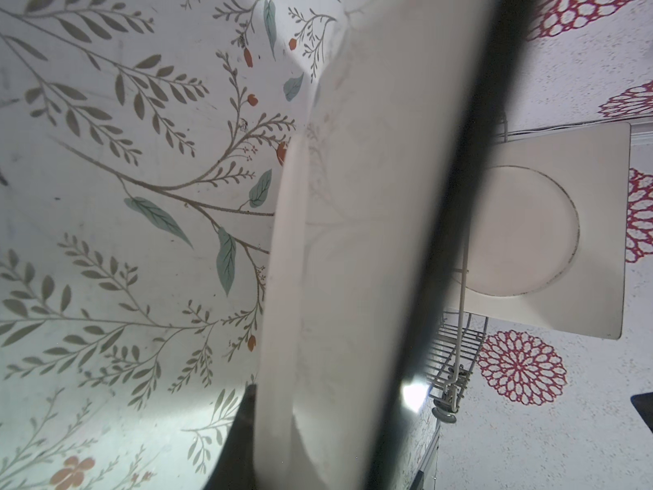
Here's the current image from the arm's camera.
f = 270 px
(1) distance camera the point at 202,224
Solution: ~0.150 m
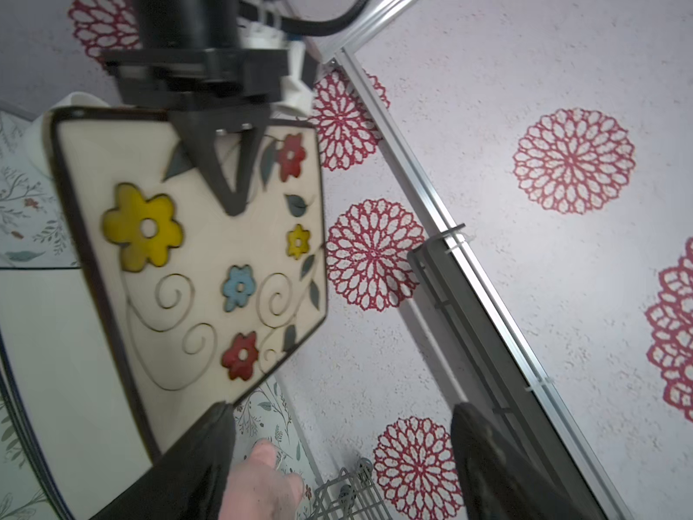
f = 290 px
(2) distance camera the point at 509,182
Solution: ~0.511 m
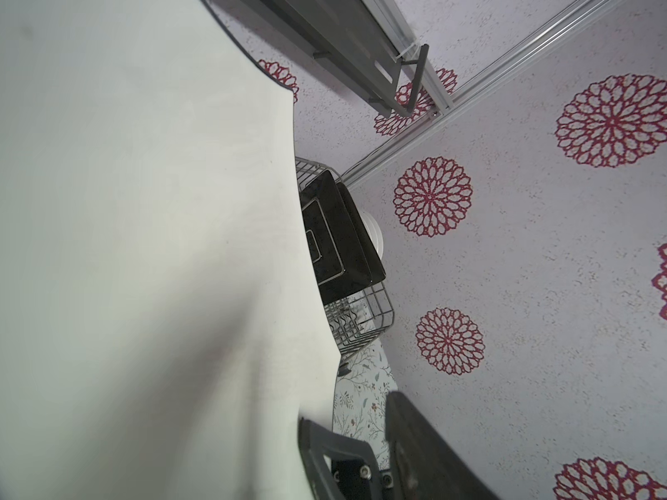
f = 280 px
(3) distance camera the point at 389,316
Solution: ~0.898 m
